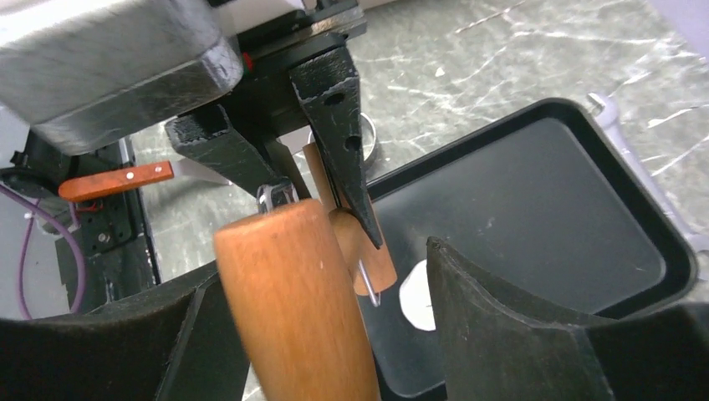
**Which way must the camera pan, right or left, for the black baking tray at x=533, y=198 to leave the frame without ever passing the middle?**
left

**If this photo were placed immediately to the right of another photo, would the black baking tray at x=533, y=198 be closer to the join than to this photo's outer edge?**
no

